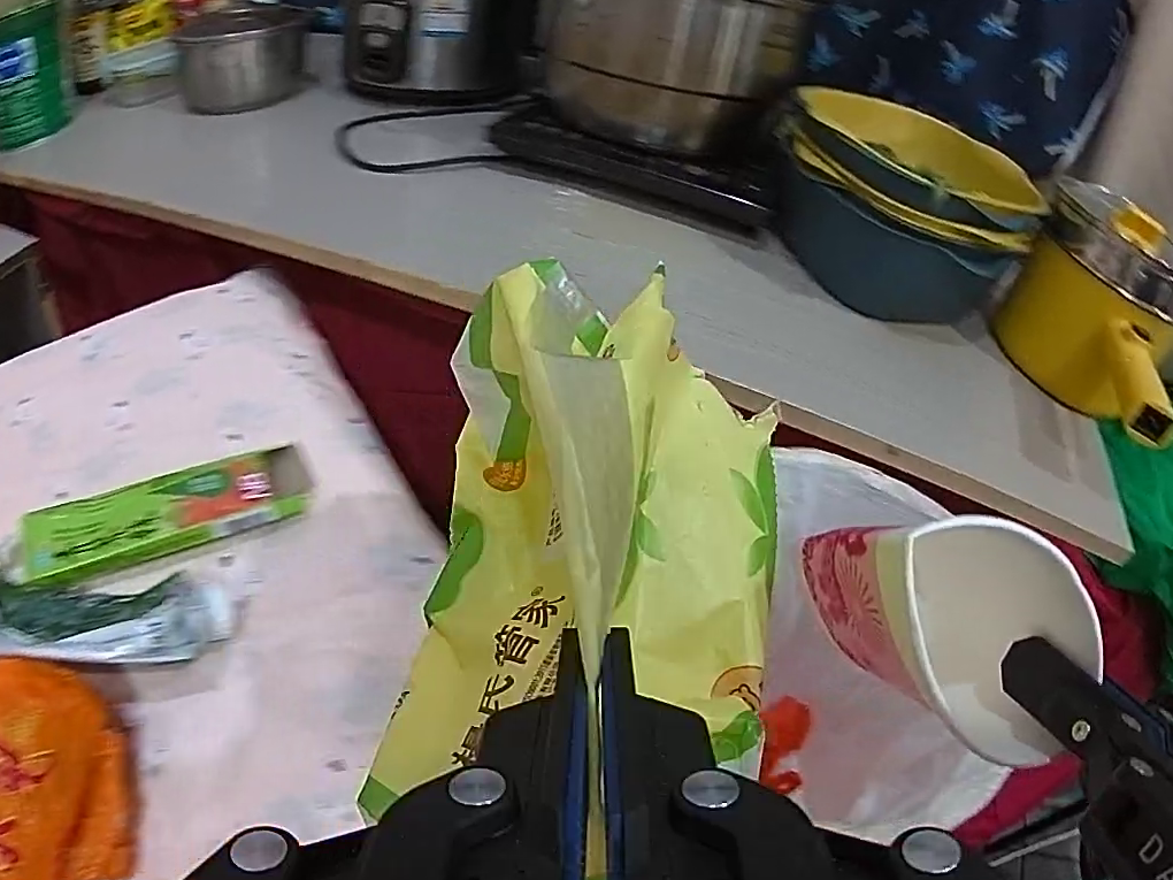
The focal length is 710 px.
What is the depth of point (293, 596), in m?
0.32
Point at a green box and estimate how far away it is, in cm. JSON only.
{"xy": [188, 509], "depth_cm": 31.9}
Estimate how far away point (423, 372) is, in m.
0.68
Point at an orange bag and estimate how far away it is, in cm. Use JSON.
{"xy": [40, 726], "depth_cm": 20.2}
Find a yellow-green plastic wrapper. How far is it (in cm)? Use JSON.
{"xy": [608, 482], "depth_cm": 12.7}
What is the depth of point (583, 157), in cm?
59.7
